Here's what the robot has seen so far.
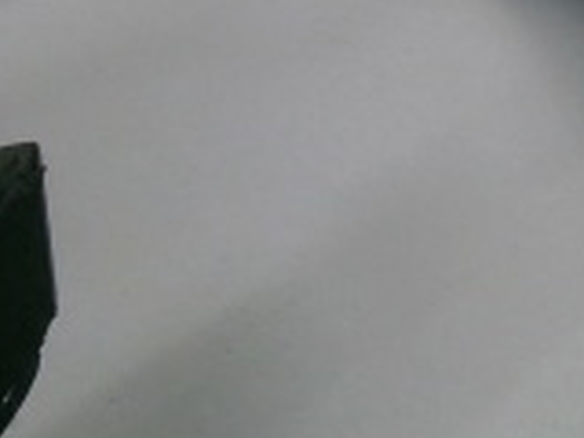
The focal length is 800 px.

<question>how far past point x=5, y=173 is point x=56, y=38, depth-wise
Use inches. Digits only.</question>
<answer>3.8</answer>
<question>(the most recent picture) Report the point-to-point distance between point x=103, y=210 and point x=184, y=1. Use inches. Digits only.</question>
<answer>2.4</answer>
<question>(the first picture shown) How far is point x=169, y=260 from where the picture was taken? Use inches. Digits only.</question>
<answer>6.1</answer>
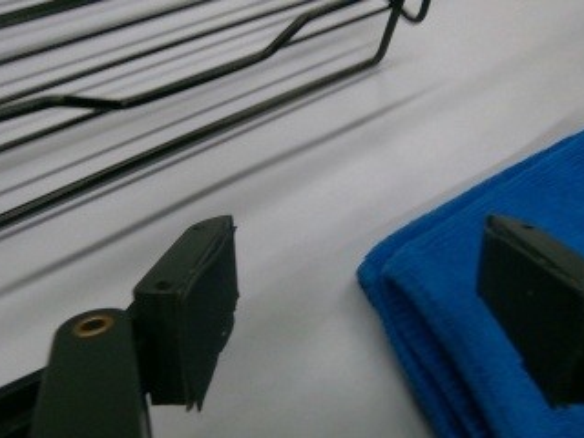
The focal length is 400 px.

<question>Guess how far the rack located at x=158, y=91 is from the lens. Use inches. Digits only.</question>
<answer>7.0</answer>
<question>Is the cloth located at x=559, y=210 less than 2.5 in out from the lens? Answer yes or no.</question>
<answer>No</answer>
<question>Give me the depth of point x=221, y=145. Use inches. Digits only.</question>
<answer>6.6</answer>
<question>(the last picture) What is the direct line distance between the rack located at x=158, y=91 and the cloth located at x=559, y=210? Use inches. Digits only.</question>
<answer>6.8</answer>
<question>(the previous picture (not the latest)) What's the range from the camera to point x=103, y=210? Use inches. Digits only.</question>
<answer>6.3</answer>
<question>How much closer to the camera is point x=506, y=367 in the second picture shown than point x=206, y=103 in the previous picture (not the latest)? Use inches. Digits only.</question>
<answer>2.9</answer>
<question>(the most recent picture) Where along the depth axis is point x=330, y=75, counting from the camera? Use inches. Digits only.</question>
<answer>7.4</answer>
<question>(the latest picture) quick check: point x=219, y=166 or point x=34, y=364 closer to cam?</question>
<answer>point x=34, y=364</answer>
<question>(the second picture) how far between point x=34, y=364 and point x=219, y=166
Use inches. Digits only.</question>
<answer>3.6</answer>
